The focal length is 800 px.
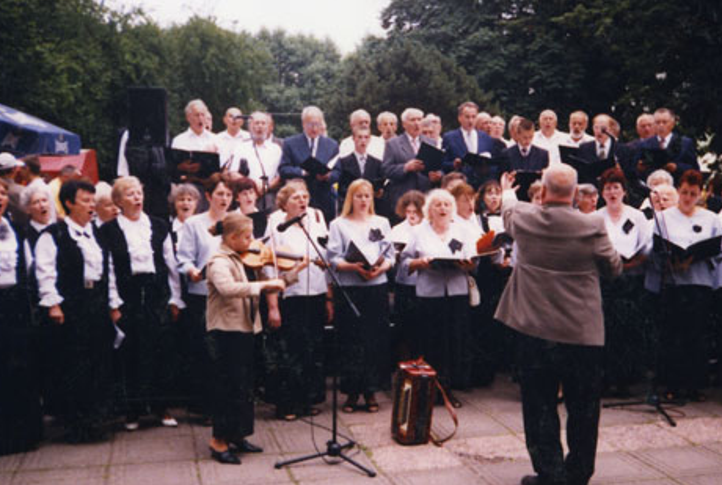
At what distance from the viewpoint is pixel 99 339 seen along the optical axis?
6.60 m

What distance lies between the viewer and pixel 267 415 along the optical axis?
24.4 ft

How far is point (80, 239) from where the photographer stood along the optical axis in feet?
21.4

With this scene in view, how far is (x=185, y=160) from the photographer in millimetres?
8323

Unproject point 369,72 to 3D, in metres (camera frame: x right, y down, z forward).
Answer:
(0.22, -4.25, 20.17)

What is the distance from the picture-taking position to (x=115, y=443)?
21.6 feet

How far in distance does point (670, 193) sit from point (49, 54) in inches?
887

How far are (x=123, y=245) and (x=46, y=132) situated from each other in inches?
198

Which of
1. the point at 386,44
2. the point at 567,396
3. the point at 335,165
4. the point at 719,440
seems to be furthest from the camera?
the point at 386,44

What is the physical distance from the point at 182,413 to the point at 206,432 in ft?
2.38

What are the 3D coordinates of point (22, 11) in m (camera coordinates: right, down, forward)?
(-9.26, -6.30, 22.27)

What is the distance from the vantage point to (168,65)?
39525 millimetres

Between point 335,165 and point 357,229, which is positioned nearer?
point 357,229

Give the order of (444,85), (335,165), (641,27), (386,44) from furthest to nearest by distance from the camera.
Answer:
(386,44) → (444,85) → (641,27) → (335,165)

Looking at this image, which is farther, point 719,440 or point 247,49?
point 247,49

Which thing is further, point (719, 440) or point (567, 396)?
point (719, 440)

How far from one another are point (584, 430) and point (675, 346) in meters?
2.80

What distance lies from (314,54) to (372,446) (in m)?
51.5

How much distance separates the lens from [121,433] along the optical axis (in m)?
6.87

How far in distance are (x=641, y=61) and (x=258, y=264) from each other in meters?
10.9

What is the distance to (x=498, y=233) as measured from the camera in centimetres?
726

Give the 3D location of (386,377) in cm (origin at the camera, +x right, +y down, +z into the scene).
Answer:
(26, 137, 804)

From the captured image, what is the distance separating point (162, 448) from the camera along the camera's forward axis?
21.2 ft
